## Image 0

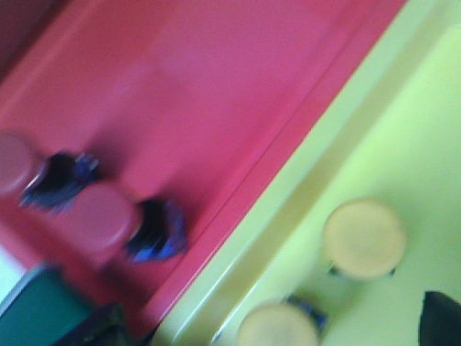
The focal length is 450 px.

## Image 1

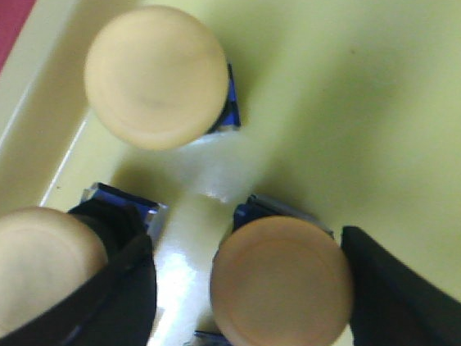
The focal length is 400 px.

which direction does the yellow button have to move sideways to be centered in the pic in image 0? left
